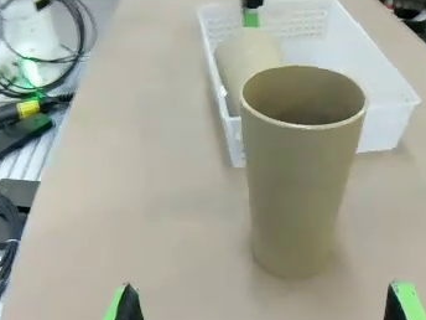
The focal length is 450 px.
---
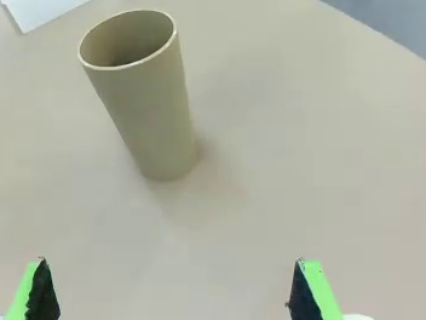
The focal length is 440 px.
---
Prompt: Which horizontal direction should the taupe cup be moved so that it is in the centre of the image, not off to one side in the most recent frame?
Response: right

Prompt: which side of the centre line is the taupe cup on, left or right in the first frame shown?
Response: right

